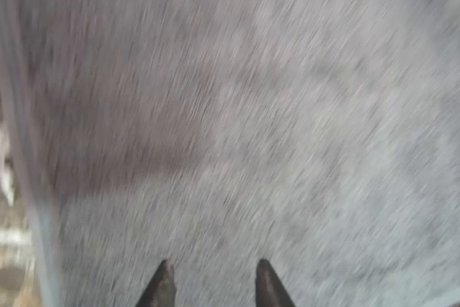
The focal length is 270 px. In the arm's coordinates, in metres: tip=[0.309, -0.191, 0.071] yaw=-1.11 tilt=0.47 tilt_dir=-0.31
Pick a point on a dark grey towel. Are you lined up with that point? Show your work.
Dark grey towel: at (264, 66)
Where the gripper would land: (174, 202)
Gap right in the image ≈ 0.053 m
Gap up in the image ≈ 0.073 m
Image right, in the arm's axes = (cos(yaw), sin(yaw)) = (cos(-1.11), sin(-1.11)) = (0.445, -0.896)
Image up, in the arm's axes = (-sin(yaw), cos(yaw)) = (0.896, 0.445)
Move = gap right · image right + gap up · image up = 0.053 · (0.445, -0.896) + 0.073 · (0.896, 0.445) = (0.089, -0.015) m
New position = tip + move = (0.309, -0.191) + (0.089, -0.015) = (0.398, -0.206) m
Length of the move = √(0.089² + (-0.015)²) = 0.090 m
Lined up (within 0.02 m)? 0.090 ≥ 0.02, so no
